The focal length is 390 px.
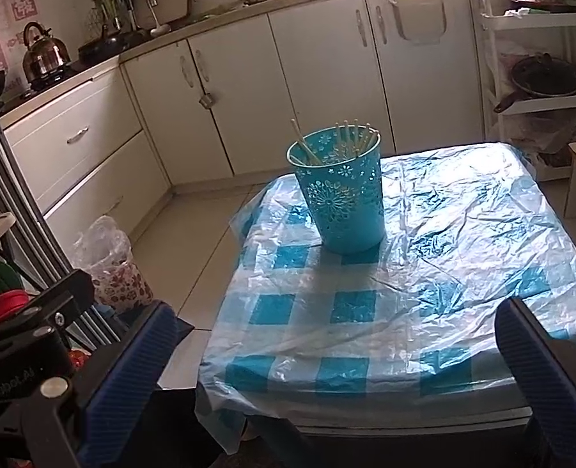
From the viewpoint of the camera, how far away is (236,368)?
443 mm

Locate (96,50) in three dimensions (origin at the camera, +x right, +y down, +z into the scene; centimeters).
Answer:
(-98.7, -87.2, 164.3)

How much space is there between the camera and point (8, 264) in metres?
0.576

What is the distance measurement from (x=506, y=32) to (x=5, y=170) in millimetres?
1467

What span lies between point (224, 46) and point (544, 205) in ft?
4.459

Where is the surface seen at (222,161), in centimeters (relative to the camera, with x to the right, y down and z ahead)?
(-31.0, -33.2, 180.0)

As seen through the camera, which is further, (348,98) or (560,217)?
(348,98)

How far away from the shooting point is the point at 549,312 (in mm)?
361

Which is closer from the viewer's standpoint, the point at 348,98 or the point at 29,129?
the point at 29,129

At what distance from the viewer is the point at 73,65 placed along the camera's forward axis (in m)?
1.702

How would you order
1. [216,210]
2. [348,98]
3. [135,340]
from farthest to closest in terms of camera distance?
[216,210] → [348,98] → [135,340]

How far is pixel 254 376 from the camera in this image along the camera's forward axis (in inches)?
16.83

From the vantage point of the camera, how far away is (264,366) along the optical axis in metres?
0.435

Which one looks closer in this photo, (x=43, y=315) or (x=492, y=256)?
(x=43, y=315)

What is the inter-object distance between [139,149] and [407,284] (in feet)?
5.276

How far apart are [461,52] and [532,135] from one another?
408 mm

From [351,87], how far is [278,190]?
828 mm

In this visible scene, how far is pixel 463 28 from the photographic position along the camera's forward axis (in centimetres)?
116.6

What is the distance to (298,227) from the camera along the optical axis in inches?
26.22

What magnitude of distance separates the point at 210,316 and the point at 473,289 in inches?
36.61

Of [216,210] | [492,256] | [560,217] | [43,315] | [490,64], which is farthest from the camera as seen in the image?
[216,210]

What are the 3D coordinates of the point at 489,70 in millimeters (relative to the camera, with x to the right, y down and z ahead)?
(694, -567, 1157)

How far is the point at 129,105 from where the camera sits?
1694 millimetres
